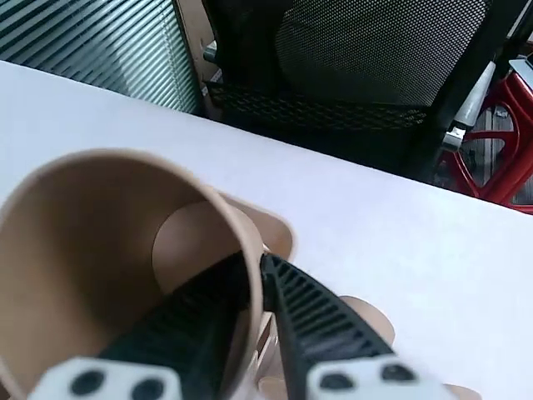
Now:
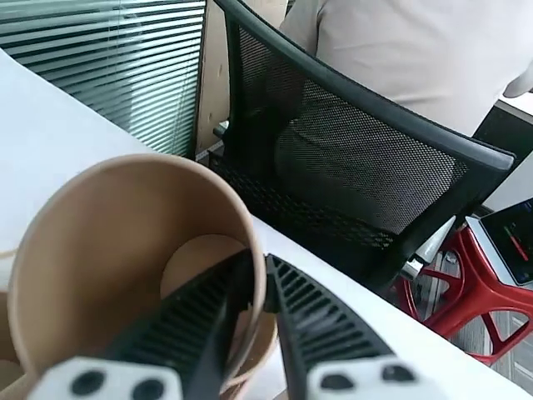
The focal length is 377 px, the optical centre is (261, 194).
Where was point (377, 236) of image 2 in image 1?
[407, 114]
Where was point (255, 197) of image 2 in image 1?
[266, 115]
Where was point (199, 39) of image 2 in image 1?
out of view
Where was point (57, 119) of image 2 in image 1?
[30, 99]
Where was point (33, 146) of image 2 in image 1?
[16, 134]
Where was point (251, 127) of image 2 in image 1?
[236, 38]
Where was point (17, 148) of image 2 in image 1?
[2, 142]
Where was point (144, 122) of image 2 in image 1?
[139, 72]
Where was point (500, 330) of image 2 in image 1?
out of view
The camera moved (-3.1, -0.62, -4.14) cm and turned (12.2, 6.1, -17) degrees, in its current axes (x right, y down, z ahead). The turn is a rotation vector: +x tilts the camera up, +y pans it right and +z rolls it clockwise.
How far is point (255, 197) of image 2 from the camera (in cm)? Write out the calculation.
Match in image 1: (266, 115)
Lens distortion: small
With the camera's turn undone = (266, 115) rotated by (-12.2, -6.1, 17) degrees = (237, 194)
Parallax in x = 237 - 255 = -18 px
Pixels from centre = 237 - 261 = -24 px
Depth = (focal length * move right - pixels from centre * move ahead) / parallax = (377 * (-3.1) - (-24) * (-4.14)) / (-18) = (-1168.7 - 99.36) / (-18) = -1268.06 / (-18) = 70.4 cm
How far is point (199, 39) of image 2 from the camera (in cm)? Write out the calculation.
Match in image 1: out of view, so can't triangulate
Depth by eye ≈ 120.1 cm
